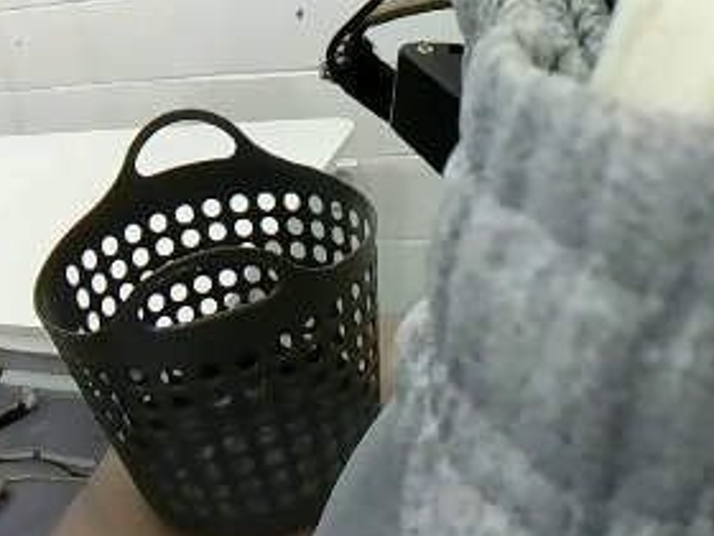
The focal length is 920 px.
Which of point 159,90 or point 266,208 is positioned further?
point 159,90

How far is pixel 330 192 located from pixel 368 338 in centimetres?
11.4

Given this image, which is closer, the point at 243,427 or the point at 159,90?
the point at 243,427

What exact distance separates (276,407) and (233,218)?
0.682 ft

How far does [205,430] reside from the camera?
566 millimetres

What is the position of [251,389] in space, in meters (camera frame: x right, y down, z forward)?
(-0.066, 0.075, 0.562)

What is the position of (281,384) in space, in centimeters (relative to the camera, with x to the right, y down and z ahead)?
(-4.8, 7.3, 57.5)

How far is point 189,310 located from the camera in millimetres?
736

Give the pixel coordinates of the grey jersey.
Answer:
(636, 391)

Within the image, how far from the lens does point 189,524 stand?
636 millimetres

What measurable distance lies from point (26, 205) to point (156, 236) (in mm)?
636

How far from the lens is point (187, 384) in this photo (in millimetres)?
542

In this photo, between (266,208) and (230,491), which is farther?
(266,208)

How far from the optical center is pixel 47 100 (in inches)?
76.40

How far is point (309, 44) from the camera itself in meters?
1.702

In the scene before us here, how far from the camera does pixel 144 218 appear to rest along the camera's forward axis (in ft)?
2.301

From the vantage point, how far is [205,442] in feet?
1.882
